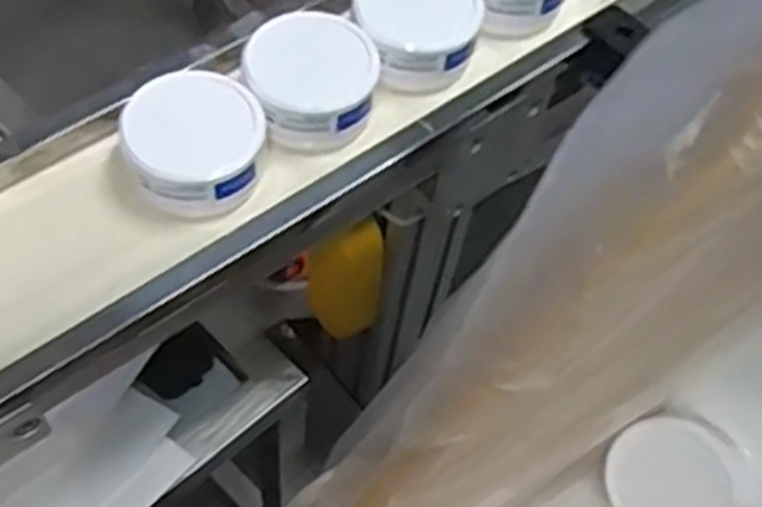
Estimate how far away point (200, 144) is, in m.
0.47
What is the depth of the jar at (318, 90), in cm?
51.2
